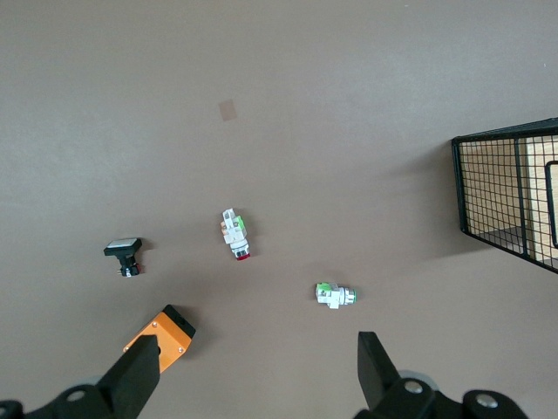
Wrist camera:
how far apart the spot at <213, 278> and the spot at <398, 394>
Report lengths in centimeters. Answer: 50.4 cm
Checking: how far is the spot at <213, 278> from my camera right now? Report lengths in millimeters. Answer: 579 mm
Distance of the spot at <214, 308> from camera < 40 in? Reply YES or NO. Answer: YES
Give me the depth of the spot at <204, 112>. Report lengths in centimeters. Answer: 52.9 cm
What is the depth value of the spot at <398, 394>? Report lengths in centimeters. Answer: 10.2 cm
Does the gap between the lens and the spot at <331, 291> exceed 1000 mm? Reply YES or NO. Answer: NO
